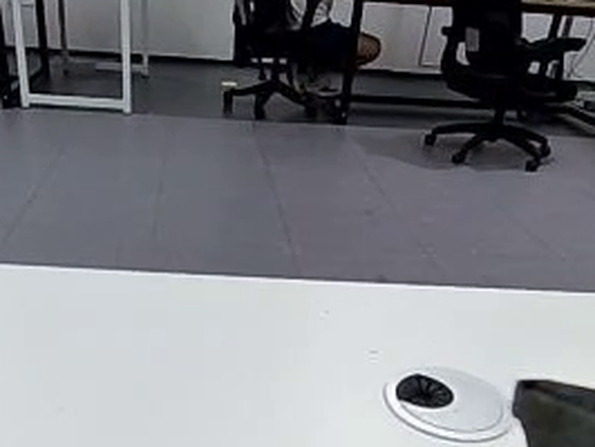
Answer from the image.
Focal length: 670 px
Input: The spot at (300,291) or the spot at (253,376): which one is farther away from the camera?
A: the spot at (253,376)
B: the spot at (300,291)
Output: B
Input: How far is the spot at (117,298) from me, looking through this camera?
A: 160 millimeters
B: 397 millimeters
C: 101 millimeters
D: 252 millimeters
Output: B
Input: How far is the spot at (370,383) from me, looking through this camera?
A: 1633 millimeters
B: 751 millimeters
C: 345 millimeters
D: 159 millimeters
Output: C
